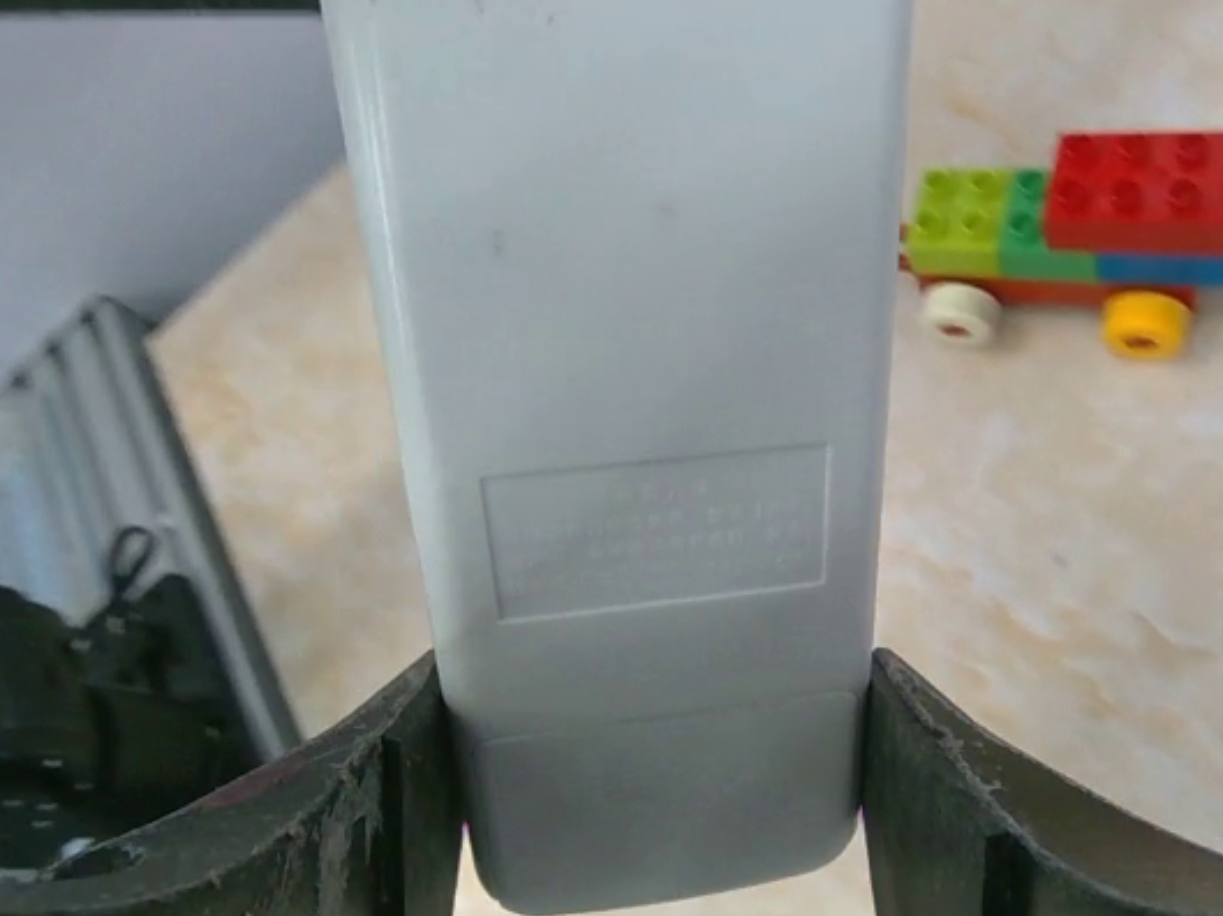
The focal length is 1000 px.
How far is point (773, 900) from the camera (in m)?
0.349
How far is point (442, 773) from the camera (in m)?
0.118
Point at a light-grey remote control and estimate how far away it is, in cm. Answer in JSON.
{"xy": [643, 364], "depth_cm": 10.3}
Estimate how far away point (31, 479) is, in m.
0.571
